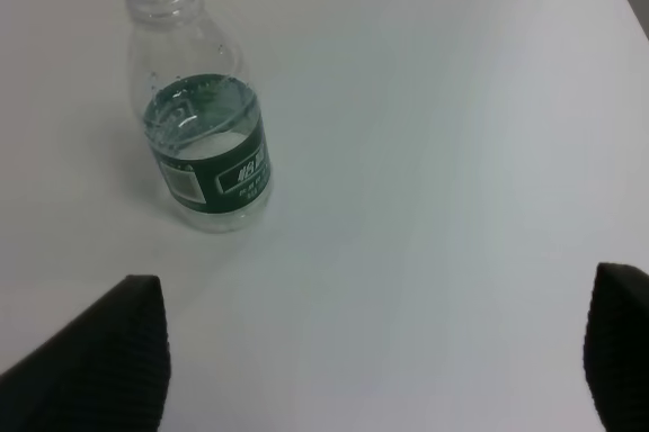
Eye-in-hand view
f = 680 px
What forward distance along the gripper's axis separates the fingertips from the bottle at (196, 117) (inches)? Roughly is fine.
It's 8 in.
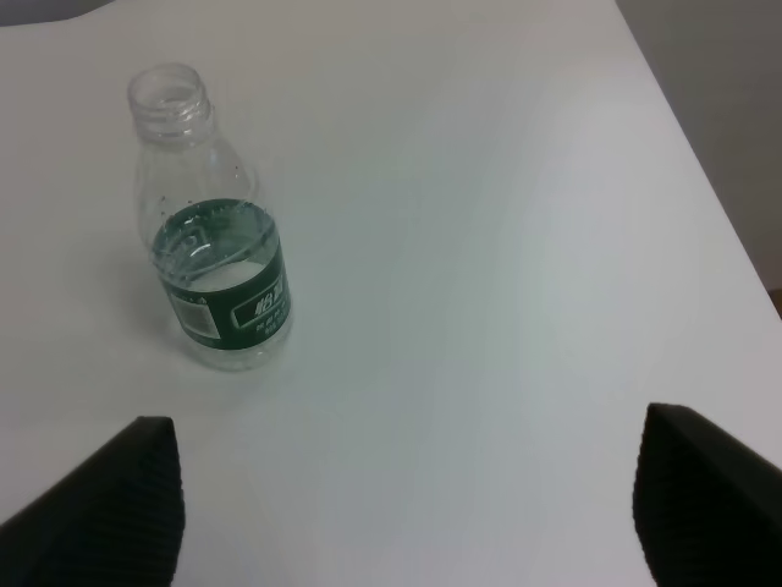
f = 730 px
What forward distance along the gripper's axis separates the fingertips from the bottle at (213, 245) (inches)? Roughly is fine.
It's 8 in.
